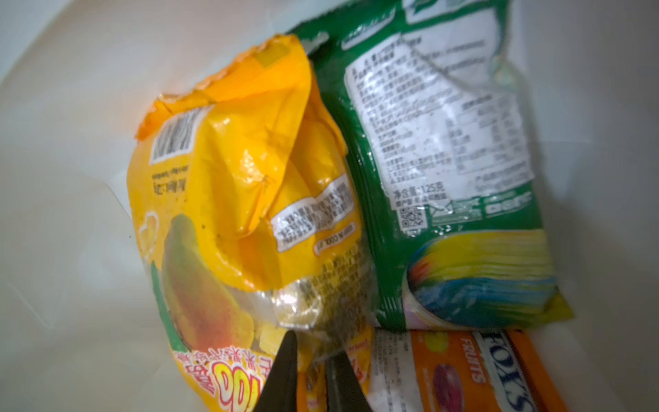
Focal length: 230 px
farther from viewpoint the green packet seen at (445, 178) vs pixel (180, 106): pixel (180, 106)
pixel (327, 282) distance from viewpoint: 0.082 metres
depth of the yellow mango packet seen at (242, 214): 0.082 metres
3D distance between the yellow mango packet seen at (242, 214) and the green packet seen at (445, 178): 0.078 metres
range to pixel (450, 68): 0.080 metres
